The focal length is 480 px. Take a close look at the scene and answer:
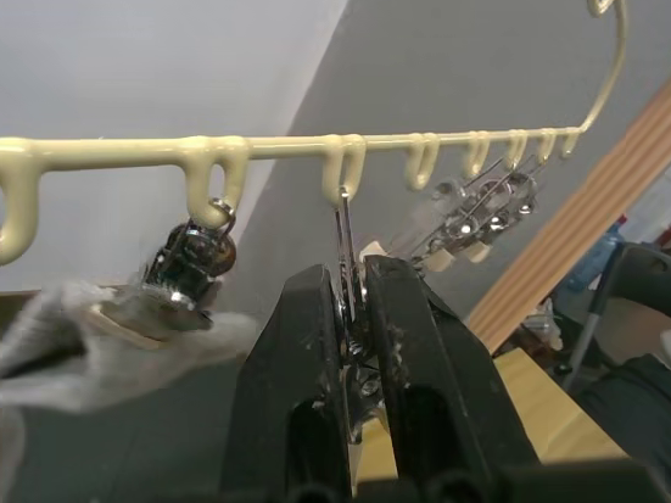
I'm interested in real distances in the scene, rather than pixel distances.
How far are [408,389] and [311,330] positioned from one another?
0.74 inches

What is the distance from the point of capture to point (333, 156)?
5.03 inches

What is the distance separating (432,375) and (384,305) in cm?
1.7

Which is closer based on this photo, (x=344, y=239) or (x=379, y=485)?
(x=379, y=485)

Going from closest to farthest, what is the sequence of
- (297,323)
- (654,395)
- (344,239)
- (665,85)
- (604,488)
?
(604,488), (297,323), (344,239), (665,85), (654,395)

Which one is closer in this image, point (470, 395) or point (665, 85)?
point (470, 395)

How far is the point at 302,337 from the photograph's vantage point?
0.07 meters

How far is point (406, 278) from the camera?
8.9 cm

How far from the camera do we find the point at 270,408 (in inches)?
2.51

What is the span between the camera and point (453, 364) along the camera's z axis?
0.07 m

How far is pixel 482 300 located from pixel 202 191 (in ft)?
1.62

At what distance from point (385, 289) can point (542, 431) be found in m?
0.55

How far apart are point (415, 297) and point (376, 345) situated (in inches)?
0.45

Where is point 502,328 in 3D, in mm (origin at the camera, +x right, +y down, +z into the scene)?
(180, 83, 531)

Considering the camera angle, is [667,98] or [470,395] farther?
[667,98]

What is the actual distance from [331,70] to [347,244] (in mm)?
933

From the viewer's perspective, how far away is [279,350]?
0.239ft

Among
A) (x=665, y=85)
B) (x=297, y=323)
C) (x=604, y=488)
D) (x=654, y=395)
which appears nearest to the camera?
(x=604, y=488)

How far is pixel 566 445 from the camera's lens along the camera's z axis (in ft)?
1.83

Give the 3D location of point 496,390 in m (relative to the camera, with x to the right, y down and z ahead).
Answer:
(0.022, 0.019, 0.068)

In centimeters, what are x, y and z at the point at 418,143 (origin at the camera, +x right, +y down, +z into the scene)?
(2.7, -3.5, 15.8)

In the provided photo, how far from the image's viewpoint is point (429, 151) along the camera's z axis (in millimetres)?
160

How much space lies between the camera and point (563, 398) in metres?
0.65
